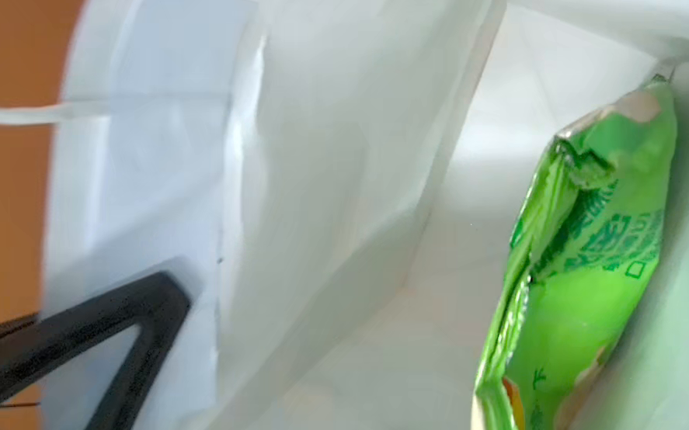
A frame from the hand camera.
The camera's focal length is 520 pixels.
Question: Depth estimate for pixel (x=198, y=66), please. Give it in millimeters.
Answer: Around 163 millimetres.

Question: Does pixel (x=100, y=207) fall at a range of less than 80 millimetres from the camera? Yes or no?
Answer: No

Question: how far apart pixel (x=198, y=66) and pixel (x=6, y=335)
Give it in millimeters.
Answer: 84 millimetres or so.

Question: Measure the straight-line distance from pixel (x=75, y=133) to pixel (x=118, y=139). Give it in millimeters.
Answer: Estimated: 10 millimetres.

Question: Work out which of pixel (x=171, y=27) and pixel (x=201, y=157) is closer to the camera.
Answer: Going with pixel (x=171, y=27).

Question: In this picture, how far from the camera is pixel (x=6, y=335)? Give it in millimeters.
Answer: Somewhere near 153 millimetres.

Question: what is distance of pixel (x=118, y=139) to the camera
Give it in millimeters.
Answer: 155 millimetres or so.

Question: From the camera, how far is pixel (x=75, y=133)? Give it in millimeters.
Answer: 150 millimetres, roughly.

